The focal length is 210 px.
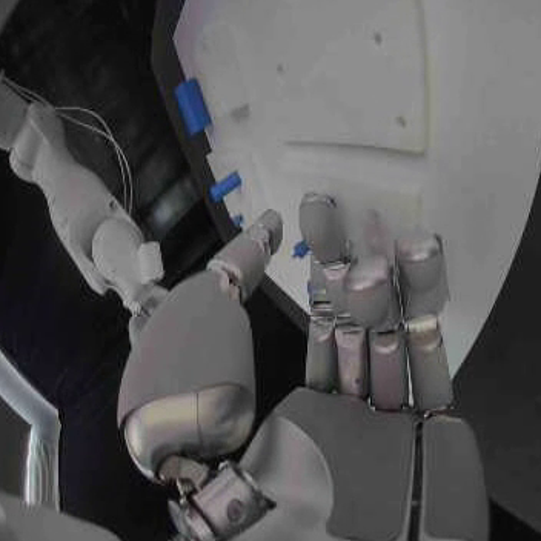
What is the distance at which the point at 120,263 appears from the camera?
0.272 meters

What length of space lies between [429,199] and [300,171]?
0.310 ft

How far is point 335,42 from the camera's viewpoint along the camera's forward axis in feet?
0.244

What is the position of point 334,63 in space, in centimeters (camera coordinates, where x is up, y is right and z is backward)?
(8.3, 2.8, -8.2)

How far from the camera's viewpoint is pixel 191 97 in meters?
0.236

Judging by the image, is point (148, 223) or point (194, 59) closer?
point (194, 59)

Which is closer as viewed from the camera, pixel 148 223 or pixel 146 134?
pixel 146 134

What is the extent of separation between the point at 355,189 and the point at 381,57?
0.063 m

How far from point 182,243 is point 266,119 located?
139.0cm

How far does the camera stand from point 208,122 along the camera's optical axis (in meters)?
0.261

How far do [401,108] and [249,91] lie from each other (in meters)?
0.137

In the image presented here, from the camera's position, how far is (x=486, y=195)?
57 mm

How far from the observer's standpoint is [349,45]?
70mm

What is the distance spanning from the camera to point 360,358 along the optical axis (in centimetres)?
8.5

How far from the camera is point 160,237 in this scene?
51.30 inches

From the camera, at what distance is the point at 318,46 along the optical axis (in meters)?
0.083

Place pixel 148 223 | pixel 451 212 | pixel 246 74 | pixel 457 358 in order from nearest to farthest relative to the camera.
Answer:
1. pixel 451 212
2. pixel 457 358
3. pixel 246 74
4. pixel 148 223

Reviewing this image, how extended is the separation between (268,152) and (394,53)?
0.144 meters

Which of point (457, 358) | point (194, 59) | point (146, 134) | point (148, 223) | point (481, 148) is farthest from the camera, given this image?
point (148, 223)

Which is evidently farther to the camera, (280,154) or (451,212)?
(280,154)

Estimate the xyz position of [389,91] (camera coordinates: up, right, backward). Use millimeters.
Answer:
(63, 49, -68)

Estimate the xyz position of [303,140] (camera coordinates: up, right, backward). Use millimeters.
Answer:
(71, 21, -132)

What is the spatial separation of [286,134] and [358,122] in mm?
67
